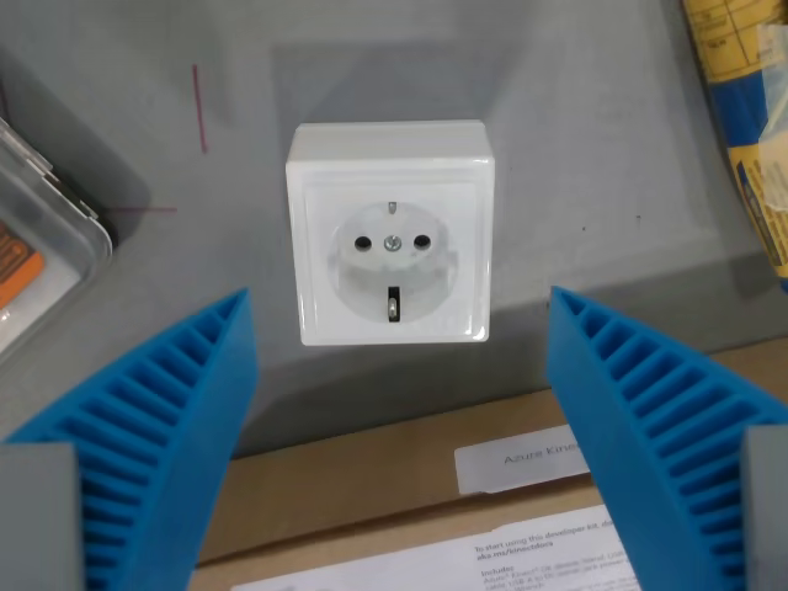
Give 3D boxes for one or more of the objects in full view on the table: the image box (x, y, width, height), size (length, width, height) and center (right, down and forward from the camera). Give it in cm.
1. white power socket: [287, 121, 208, 224], [6.0, 5.9, 5.1], [-0.1, -2.3, 24.4] cm

